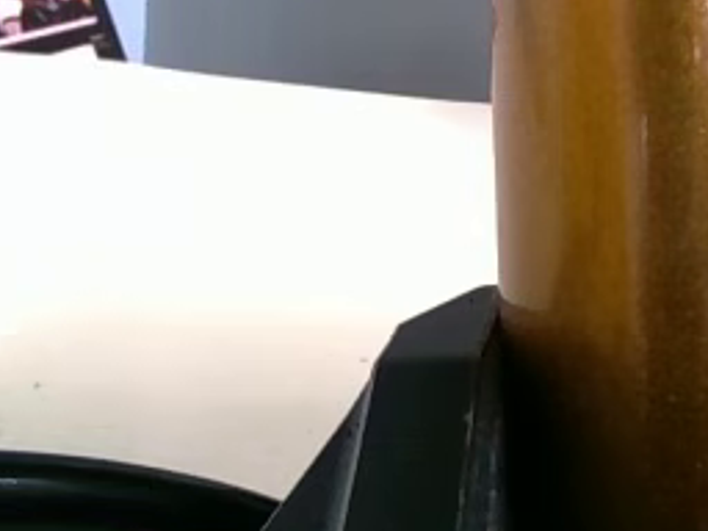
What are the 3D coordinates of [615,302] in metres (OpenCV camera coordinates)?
(0.018, 0.003, 0.074)

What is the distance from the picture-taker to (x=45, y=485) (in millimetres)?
107

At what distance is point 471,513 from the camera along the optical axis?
0.211 ft

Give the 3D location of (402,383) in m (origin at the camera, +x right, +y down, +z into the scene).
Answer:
(0.004, 0.008, 0.076)

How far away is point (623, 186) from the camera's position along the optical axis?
0.239 ft

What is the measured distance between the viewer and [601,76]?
0.073 meters

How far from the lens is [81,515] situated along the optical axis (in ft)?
0.352

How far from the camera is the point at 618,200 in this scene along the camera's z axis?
73 millimetres

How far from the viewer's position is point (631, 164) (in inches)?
2.85

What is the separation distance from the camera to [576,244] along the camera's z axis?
0.248 feet

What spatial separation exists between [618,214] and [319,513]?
0.028 meters

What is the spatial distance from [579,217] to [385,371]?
0.056 feet

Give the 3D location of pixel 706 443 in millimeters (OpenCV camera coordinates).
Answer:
(24, 13, 74)

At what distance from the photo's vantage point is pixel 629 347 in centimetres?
7.4
